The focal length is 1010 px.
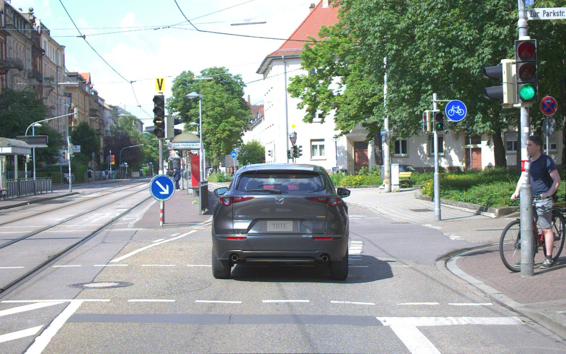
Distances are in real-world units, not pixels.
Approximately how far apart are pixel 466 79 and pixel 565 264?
19.9 metres

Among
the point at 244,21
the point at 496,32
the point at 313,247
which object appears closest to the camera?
the point at 313,247

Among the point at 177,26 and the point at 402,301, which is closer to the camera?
the point at 402,301

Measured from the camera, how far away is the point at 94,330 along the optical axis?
30.1ft

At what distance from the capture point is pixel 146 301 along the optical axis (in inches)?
435

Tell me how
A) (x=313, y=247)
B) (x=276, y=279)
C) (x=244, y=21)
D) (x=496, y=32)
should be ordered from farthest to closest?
1. (x=244, y=21)
2. (x=496, y=32)
3. (x=276, y=279)
4. (x=313, y=247)

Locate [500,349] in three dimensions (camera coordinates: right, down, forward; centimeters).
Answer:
(185, 147, 850)

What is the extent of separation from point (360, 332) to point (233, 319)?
131 centimetres

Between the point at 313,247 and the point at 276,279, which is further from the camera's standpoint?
the point at 276,279

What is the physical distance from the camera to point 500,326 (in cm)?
963

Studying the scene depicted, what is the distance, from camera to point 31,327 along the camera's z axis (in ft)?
30.2

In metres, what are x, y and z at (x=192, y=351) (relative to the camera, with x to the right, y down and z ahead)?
(-0.72, 1.44, 8.22)

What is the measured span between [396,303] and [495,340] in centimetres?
239

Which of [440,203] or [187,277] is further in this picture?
[440,203]

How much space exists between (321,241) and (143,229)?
1270cm

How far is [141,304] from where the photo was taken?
10.9 metres

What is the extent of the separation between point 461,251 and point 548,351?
987 centimetres

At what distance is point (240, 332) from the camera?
921 centimetres

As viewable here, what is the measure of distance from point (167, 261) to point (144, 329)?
6570 mm

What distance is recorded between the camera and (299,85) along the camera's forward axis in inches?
2929

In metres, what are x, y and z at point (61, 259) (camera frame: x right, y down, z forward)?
(-3.57, 1.39, 16.44)

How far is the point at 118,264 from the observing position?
49.9 feet

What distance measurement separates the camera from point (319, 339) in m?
8.81
